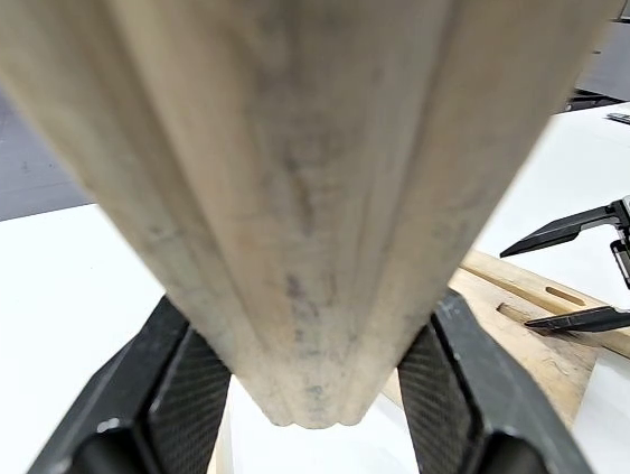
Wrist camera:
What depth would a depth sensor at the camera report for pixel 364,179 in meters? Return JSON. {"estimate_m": 0.055}
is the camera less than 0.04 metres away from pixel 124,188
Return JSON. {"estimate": false}
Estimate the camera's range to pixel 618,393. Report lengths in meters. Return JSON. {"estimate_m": 0.226}
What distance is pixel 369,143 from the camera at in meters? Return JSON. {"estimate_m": 0.052}
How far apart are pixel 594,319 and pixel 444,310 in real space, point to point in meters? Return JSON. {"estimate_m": 0.220}
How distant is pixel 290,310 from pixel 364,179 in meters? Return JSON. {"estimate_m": 0.028}
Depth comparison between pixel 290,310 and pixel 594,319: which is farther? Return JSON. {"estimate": "pixel 594,319"}
